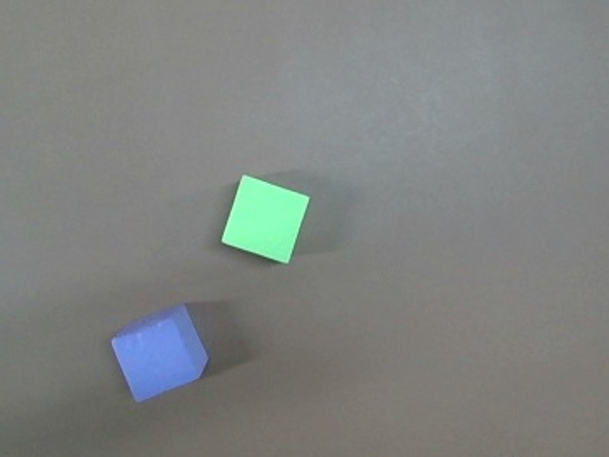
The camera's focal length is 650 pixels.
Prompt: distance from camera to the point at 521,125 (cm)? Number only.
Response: 60.5

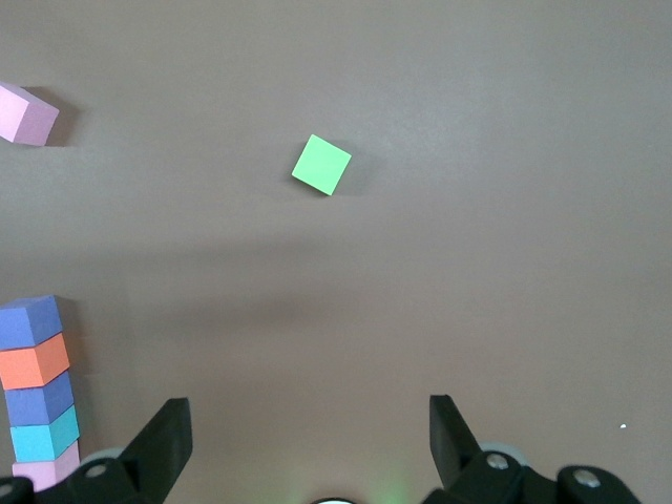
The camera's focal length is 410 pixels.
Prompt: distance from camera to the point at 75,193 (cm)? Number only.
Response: 61.0

